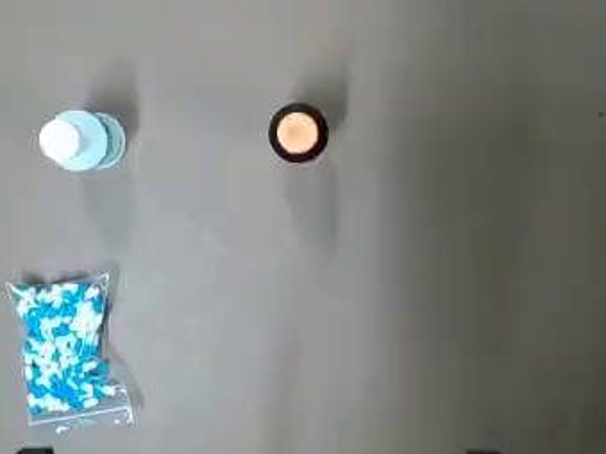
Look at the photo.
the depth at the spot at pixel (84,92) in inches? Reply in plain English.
From the viewpoint of this photo, the spot at pixel (84,92) is 23.2 in away.
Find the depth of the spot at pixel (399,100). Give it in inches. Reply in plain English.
The z-distance from the camera to the spot at pixel (399,100) is 23.1 in.
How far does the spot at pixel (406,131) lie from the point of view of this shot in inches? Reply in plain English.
In camera coordinates, the spot at pixel (406,131) has a depth of 23.2 in.
